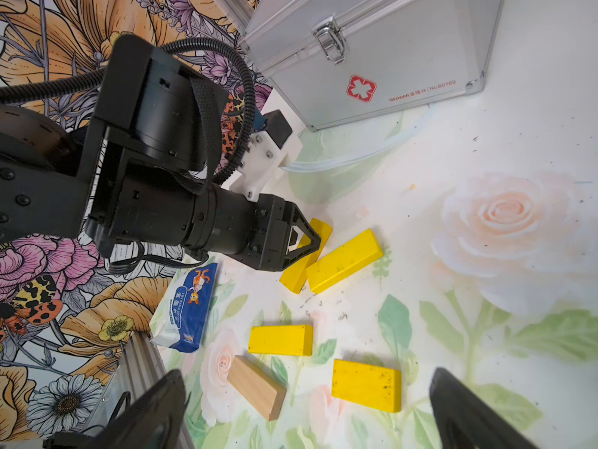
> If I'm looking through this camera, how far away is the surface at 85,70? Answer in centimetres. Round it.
48
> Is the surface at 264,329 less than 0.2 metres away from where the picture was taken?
no
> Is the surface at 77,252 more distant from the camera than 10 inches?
yes
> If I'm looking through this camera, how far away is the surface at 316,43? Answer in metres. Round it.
0.30
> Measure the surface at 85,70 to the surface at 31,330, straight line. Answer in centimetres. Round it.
47
